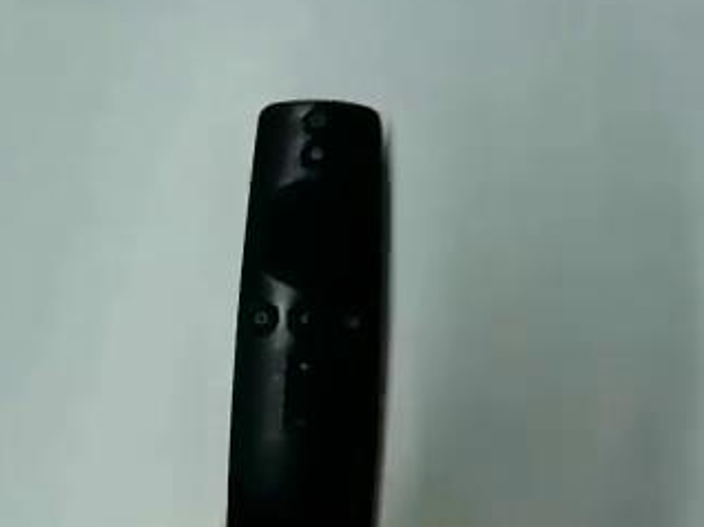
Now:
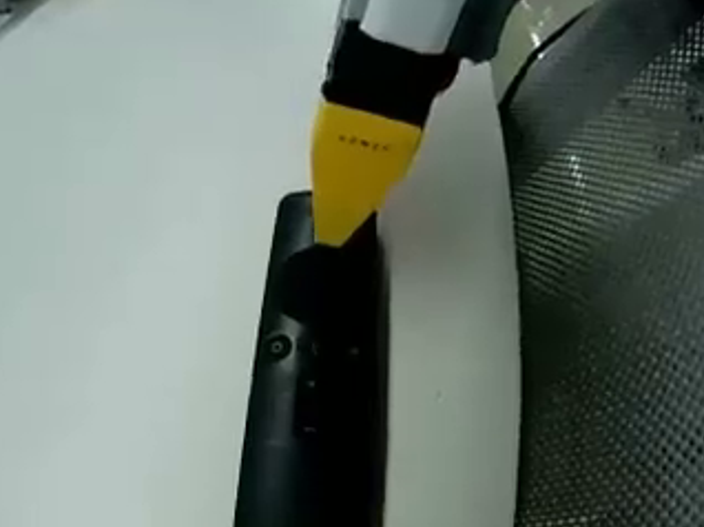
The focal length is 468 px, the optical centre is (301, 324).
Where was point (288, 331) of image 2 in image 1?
moved
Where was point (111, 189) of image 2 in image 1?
[534, 111]
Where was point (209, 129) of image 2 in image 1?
[591, 48]
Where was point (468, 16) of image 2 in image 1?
moved
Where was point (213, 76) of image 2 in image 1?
out of view
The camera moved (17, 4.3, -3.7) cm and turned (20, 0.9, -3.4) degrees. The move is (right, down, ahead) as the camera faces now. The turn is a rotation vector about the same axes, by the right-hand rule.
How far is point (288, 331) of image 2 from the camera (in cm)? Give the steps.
Same point in image 1: it moved, so can't triangulate
Depth by eye ≈ 14.2 cm
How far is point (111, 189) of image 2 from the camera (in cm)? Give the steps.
Same point in image 1: (534, 111)
Lens distortion: too large to triangulate
Depth by eye ≈ 19.4 cm
